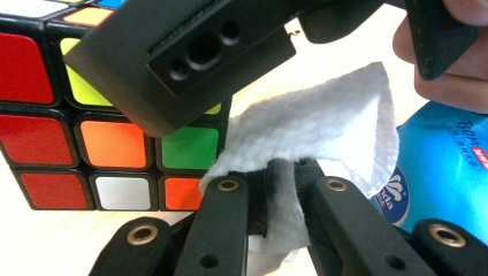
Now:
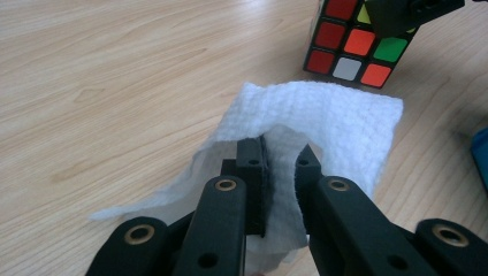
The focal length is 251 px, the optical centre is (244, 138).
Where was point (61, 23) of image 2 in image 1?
out of view
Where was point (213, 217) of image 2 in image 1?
on the gripper
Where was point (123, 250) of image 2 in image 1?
on the gripper
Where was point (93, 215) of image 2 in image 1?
out of view
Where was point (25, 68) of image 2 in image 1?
out of view
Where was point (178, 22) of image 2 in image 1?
hidden
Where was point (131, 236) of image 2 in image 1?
on the gripper
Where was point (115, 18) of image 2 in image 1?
out of view
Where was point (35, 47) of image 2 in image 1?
out of view
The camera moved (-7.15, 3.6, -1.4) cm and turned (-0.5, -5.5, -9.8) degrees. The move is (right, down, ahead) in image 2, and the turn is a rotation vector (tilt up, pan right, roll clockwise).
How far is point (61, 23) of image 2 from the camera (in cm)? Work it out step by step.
Same point in image 1: out of view, so can't triangulate
Estimated depth ≈ 23.2 cm
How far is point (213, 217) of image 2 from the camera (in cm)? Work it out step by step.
Same point in image 1: it moves with the camera, so can't triangulate
Estimated depth ≈ 5.8 cm
